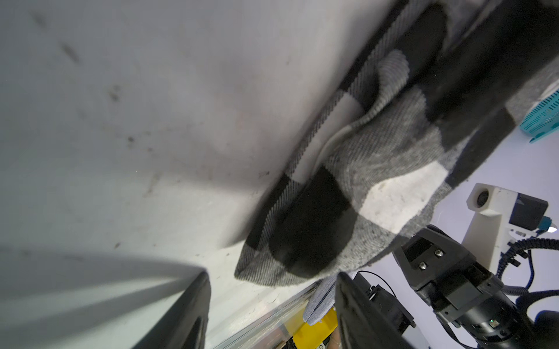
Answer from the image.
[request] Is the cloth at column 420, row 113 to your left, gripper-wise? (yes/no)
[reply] no
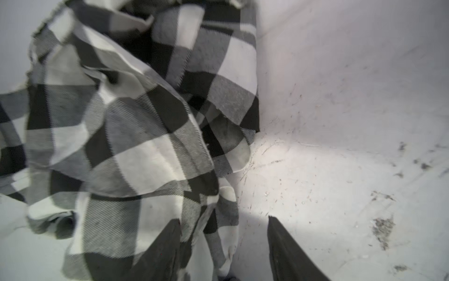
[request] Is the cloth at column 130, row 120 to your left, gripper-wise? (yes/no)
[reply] yes
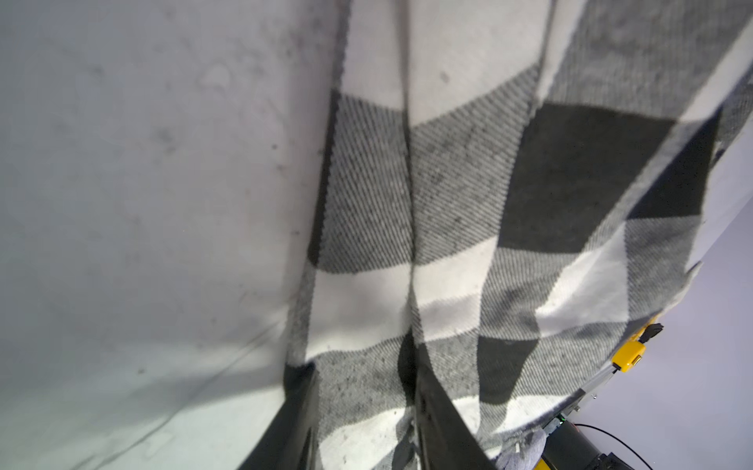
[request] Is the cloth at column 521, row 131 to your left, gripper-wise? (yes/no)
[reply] no
